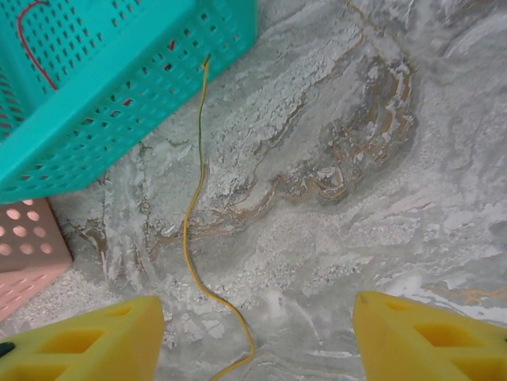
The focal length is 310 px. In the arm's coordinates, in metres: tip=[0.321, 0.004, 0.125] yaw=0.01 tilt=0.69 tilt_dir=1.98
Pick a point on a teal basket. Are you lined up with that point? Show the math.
Teal basket: pixel (122, 59)
Going straight down, the gripper lands at: (311, 276)
Error right in the image ≈ -0.057 m
Error up in the image ≈ 0.096 m
Image right, in the arm's axes = (cos(yaw), sin(yaw)) = (cos(0.01), sin(0.01)) = (1.000, 0.010)
Image up, in the arm's axes = (-sin(yaw), cos(yaw)) = (-0.010, 1.000)
Move = error right * image right + error up * image up = -0.057 * (1.000, 0.010) + 0.096 * (-0.010, 1.000) = (-0.058, 0.095) m
New position = tip + move = (0.321, 0.004) + (-0.058, 0.095) = (0.263, 0.099) m
Distance to move = sqrt((-0.058)^2 + 0.095^2) = 0.111 m
Lined up (within 0.02 m)? 0.111 >= 0.02, so no
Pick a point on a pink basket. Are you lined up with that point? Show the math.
Pink basket: pixel (36, 257)
Going straight down, the gripper lands at: (311, 276)
Error right in the image ≈ -0.189 m
Error up in the image ≈ 0.014 m
Image right, in the arm's axes = (cos(yaw), sin(yaw)) = (cos(0.01), sin(0.01)) = (1.000, 0.010)
Image up, in the arm's axes = (-sin(yaw), cos(yaw)) = (-0.010, 1.000)
Move = error right * image right + error up * image up = -0.189 * (1.000, 0.010) + 0.014 * (-0.010, 1.000) = (-0.189, 0.012) m
New position = tip + move = (0.321, 0.004) + (-0.189, 0.012) = (0.132, 0.016) m
Distance to move = sqrt((-0.189)^2 + 0.012^2) = 0.189 m
Lined up (within 0.02 m)? 0.189 >= 0.02, so no
